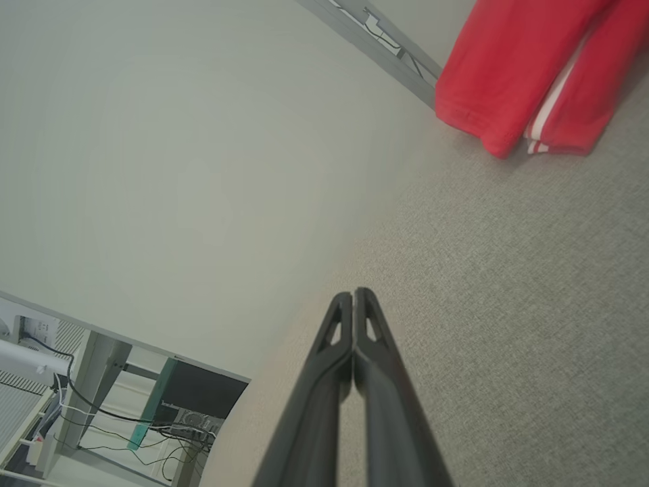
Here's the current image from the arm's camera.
Query: For the point at x=280, y=245 and the point at x=249, y=112, which is farther from the camera?
Options: the point at x=280, y=245 | the point at x=249, y=112
Result: the point at x=280, y=245
Query: which one is more distant the point at x=583, y=237 or the point at x=78, y=353
Options: the point at x=583, y=237 | the point at x=78, y=353
Result: the point at x=78, y=353
Query: Depth to the point at x=178, y=345, please.
Options: 103.0 cm | 347.4 cm | 154.5 cm | 231.6 cm
Result: 103.0 cm
